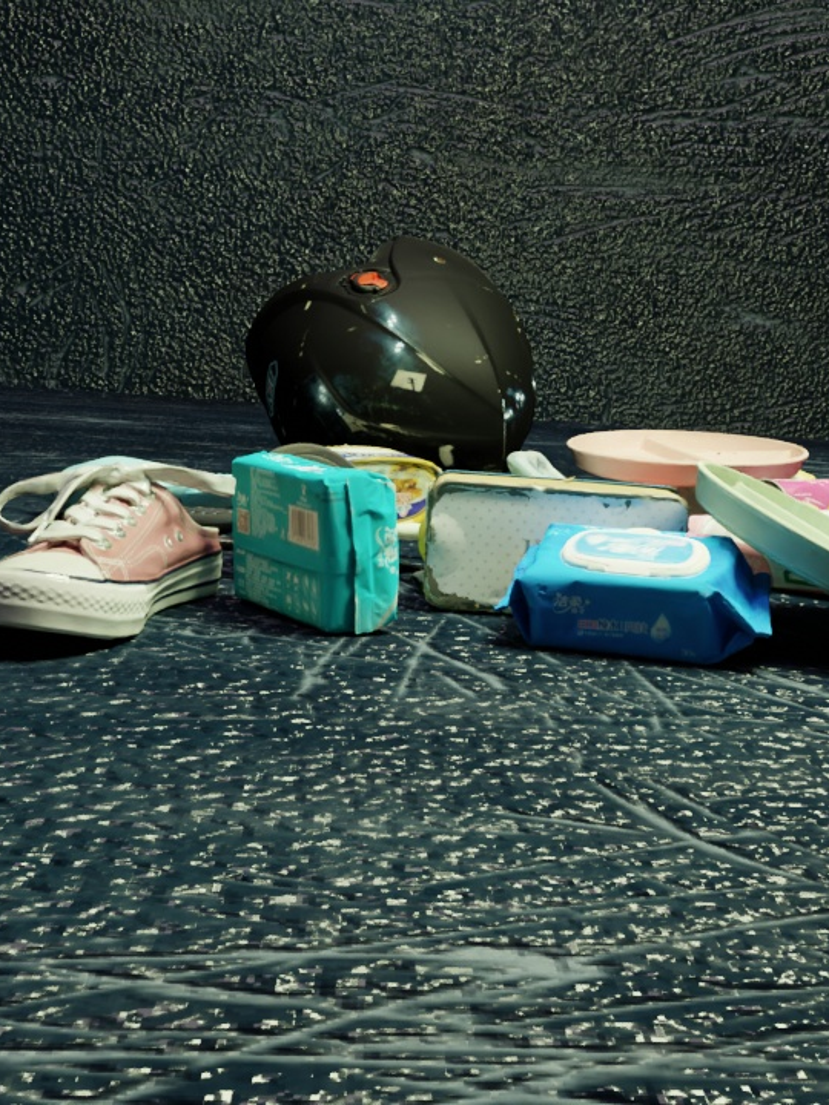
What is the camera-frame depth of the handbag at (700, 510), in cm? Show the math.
Edge pixels: (682, 499), (814, 479)
Physical span across the view ≈ 13.5 cm
Span in the image = sqrt((814 - 682)^2 + (499 - 479)^2) = 134 px
Focal length ≈ 1410 px
Distance from the camera = focal length * physical span / span in the image = 1410 * 13.5 / 134 = 142.1 cm
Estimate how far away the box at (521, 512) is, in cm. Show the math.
Edge pixels: (421, 531), (685, 531)
Physical span across the view ≈ 17.0 cm
Span in the image = 685 - 421 = 264 px
Distance from the camera = focal length * physical span / span in the image = 1410 * 17.0 / 264 = 90.8 cm
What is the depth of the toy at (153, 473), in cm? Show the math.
Edge pixels: (40, 477), (232, 476)
Physical span across the view ≈ 15.9 cm
Span in the image = sqrt((232 - 40)^2 + (477 - 476)^2) = 192 px
Distance from the camera = focal length * physical span / span in the image = 1410 * 15.9 / 192 = 116.8 cm
